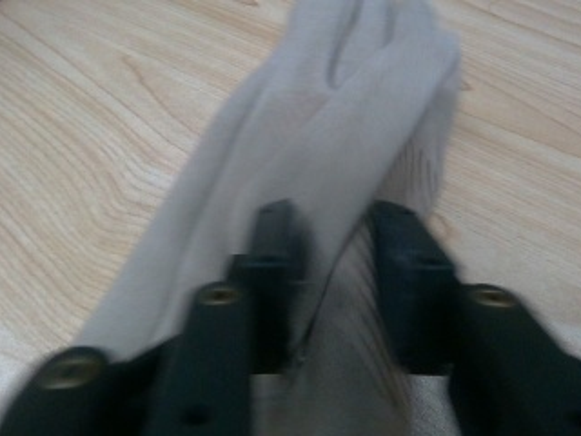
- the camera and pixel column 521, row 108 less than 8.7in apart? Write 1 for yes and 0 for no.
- 1
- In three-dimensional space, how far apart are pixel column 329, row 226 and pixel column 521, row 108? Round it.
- ~4in
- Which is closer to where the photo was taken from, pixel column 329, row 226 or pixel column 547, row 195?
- Pixel column 329, row 226
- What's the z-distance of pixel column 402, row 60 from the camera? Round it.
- ~5in
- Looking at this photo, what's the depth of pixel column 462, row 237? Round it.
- ~5in
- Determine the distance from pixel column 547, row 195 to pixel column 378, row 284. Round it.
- ~3in
